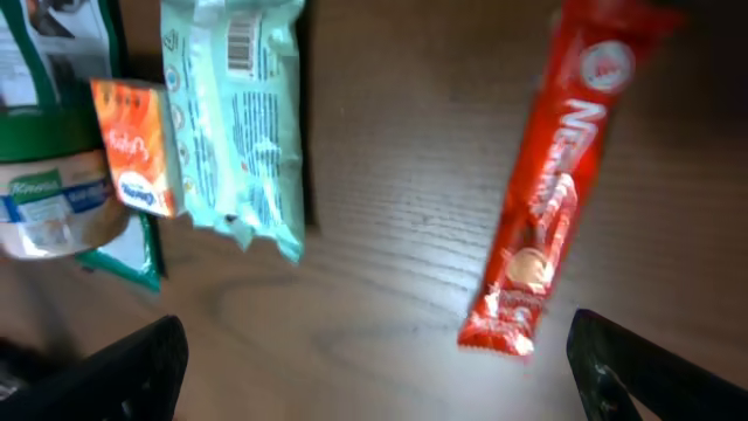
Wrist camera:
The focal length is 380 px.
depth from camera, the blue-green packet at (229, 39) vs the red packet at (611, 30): farther
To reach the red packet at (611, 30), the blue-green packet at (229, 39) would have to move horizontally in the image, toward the right.
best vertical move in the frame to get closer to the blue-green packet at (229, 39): up
